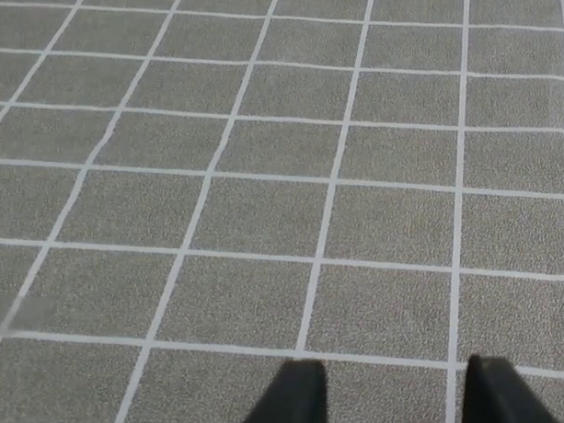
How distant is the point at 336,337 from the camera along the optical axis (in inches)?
10.53

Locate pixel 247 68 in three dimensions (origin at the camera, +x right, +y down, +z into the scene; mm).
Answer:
(-16, -65, 382)

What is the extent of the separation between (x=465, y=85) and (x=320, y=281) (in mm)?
130

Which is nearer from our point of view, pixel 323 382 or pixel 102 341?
pixel 323 382

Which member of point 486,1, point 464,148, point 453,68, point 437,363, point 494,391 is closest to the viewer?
point 494,391

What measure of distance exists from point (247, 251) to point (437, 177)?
0.080 meters

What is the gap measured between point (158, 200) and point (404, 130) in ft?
0.341

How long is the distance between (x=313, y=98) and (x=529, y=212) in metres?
0.111

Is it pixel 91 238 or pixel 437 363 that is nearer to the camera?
pixel 437 363

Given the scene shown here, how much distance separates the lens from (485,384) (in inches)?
4.12

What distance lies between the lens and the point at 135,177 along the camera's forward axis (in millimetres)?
331

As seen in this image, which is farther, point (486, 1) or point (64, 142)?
point (486, 1)

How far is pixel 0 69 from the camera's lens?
1.287 ft

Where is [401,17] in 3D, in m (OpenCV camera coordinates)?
(0.059, -0.096, 0.406)

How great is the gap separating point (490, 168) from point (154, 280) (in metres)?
0.135

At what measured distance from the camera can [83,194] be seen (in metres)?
0.326

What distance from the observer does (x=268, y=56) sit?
38.8 cm

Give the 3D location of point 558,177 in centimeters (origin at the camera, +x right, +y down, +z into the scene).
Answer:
(10.7, -1.3, 31.3)

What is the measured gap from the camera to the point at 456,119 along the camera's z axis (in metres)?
0.345

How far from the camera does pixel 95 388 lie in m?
0.261

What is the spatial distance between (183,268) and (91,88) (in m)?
0.122

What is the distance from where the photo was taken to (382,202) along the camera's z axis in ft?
1.019

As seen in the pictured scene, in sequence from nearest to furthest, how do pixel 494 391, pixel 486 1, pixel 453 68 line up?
1. pixel 494 391
2. pixel 453 68
3. pixel 486 1
